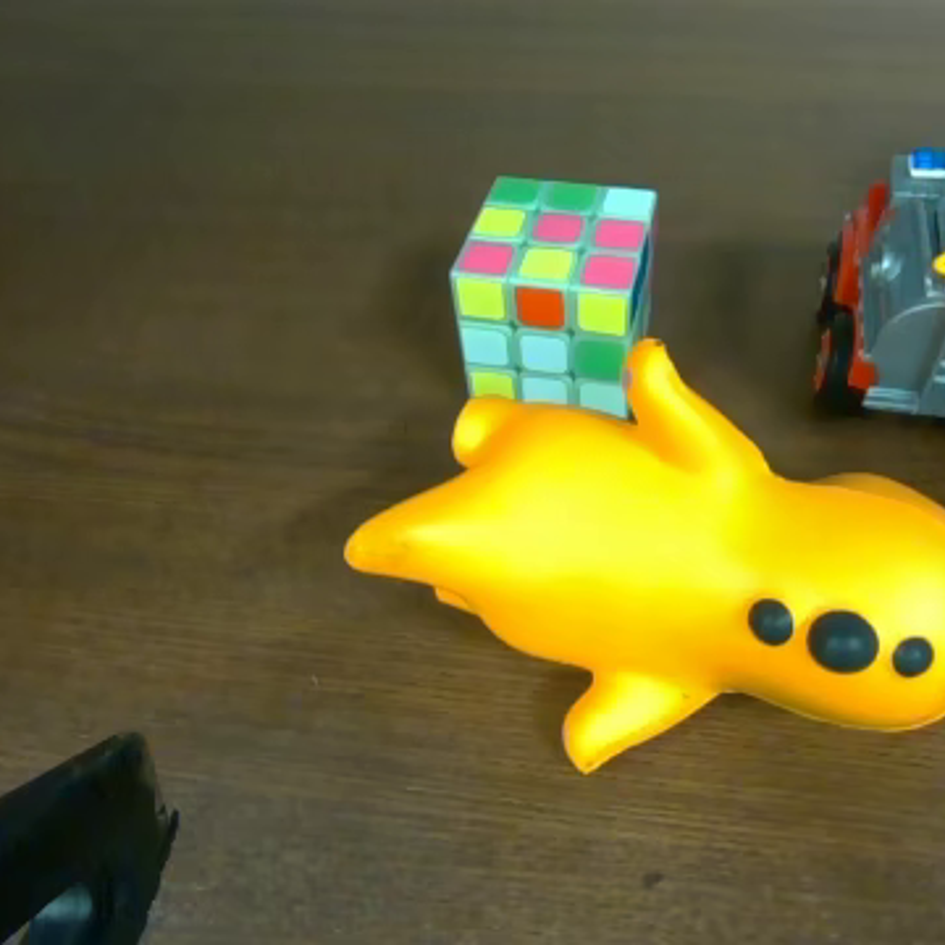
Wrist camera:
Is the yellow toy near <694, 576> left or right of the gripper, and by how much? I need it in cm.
2.6 to the right

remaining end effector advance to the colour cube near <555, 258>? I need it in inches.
7.5

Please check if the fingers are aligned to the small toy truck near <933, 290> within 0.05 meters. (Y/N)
N

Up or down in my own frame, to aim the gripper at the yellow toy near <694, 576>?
down

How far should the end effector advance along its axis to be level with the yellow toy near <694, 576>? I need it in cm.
8.7

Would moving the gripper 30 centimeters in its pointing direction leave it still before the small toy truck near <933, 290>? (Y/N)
N

